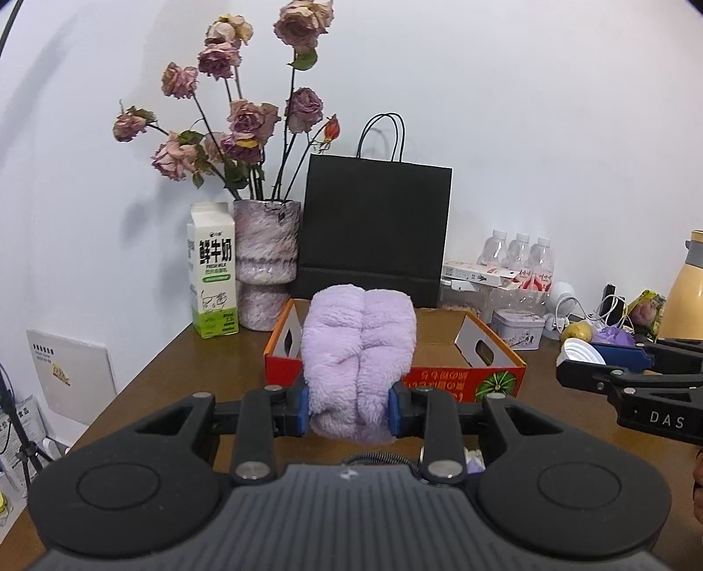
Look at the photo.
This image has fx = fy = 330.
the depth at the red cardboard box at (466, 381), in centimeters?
~37.1 cm
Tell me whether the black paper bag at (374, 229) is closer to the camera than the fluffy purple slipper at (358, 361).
no
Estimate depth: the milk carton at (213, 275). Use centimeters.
~52.4 cm
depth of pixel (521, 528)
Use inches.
~1.5 in
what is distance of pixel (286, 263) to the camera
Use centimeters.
~57.4 cm
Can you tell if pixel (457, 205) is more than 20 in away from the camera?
yes
